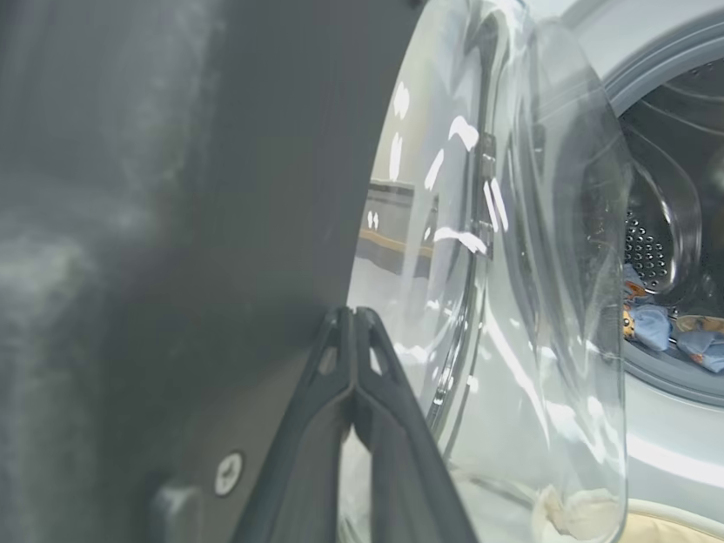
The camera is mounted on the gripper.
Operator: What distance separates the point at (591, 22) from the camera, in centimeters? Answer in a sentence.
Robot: Looking through the camera, the point at (591, 22) is about 34.9 cm away.
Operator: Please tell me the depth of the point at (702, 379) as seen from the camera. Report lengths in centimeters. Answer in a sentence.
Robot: The point at (702, 379) appears at a camera distance of 39.8 cm.
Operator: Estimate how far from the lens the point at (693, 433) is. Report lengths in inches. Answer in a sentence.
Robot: The distance from the camera to the point at (693, 433) is 16.2 in.
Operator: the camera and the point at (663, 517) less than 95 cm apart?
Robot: yes
